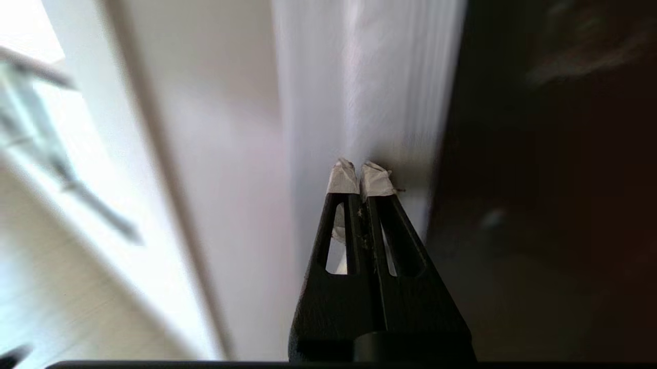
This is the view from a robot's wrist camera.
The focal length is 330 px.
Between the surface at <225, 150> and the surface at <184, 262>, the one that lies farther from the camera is the surface at <184, 262>.
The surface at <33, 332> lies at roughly 69.2 inches from the camera.
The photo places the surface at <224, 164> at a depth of 23.8 inches.
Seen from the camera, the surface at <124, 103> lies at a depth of 28.0 inches.
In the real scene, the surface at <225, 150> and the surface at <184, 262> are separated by 21.7 inches, point to point.
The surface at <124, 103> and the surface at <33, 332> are 72.3 inches apart.
